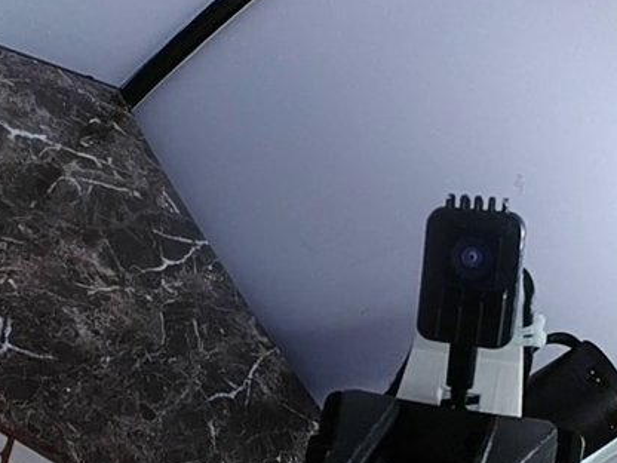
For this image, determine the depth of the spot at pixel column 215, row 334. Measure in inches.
about 22.5in
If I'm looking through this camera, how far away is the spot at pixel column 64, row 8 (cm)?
about 58.2cm
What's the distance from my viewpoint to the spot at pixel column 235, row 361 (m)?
about 0.567m
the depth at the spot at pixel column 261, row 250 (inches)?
about 30.2in
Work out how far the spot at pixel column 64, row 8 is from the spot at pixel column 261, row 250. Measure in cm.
about 45.1cm
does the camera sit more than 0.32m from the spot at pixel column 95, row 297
yes
